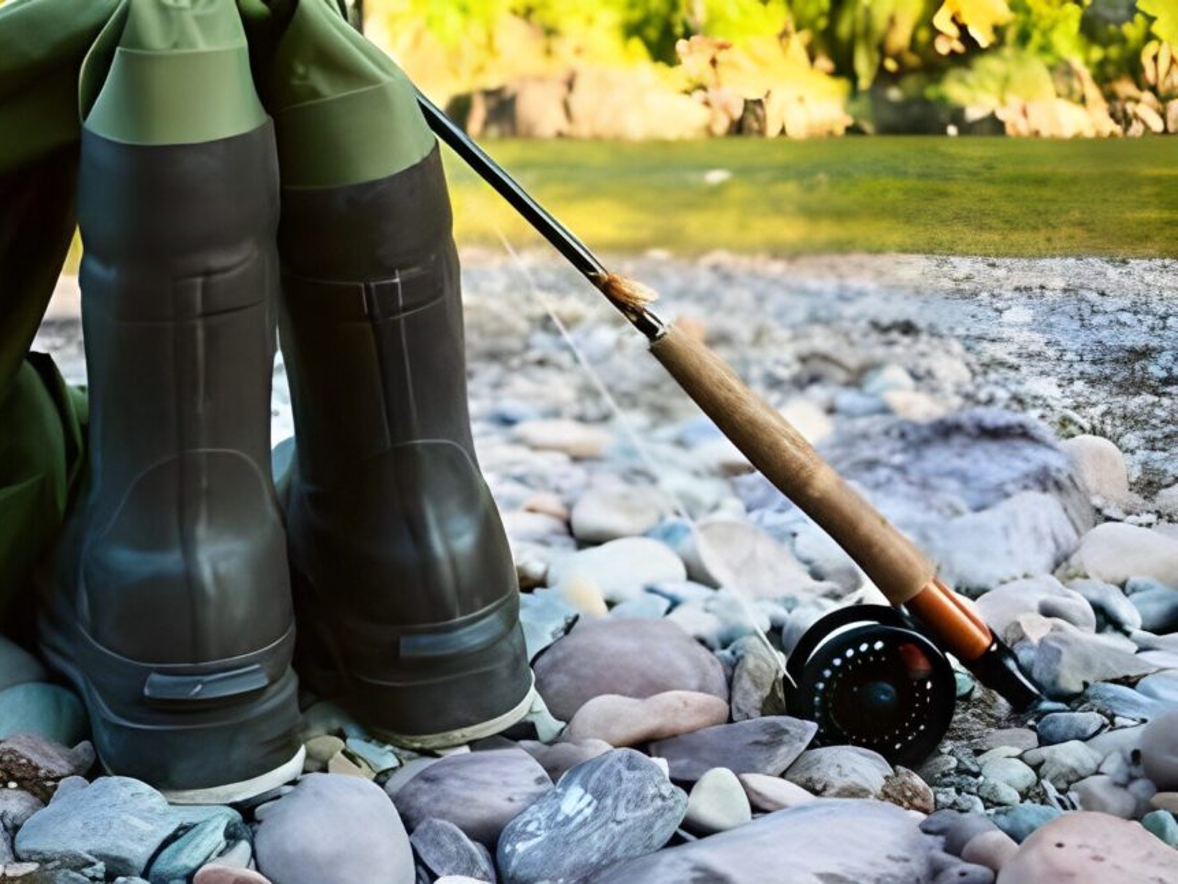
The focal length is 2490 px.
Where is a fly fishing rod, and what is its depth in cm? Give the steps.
Position in the image: (844, 643)
Endpoints: (419, 95), (951, 716)
Size in the image = sqrt((951 - 419)^2 + (716 - 95)^2) = 818 px
Actual size ≈ 41.8 cm
Depth = focal length * actual size / size in the image = 2490 * 41.8 / 818 = 127.2 cm
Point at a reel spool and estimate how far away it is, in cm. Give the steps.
Position in the image: (872, 684)
Endpoints: (801, 639), (947, 728)
Size in the image = sqrt((947 - 801)^2 + (728 - 639)^2) = 171 px
Actual size ≈ 8.8 cm
Depth = focal length * actual size / size in the image = 2490 * 8.8 / 171 = 128.1 cm
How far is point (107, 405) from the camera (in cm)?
120.6
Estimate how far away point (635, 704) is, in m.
1.290
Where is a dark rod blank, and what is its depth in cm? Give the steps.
Position in the image: (513, 192)
Endpoints: (416, 92), (602, 278)
Size in the image = sqrt((602 - 416)^2 + (278 - 92)^2) = 263 px
Actual size ≈ 13.7 cm
Depth = focal length * actual size / size in the image = 2490 * 13.7 / 263 = 129.7 cm
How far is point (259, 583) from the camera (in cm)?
121.0
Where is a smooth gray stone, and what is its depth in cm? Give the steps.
Position in the image: (624, 664)
Endpoints: (535, 669), (716, 658)
Size in the image = sqrt((716 - 535)^2 + (669 - 658)^2) = 181 px
Actual size ≈ 9.8 cm
Depth = focal length * actual size / size in the image = 2490 * 9.8 / 181 = 134.8 cm
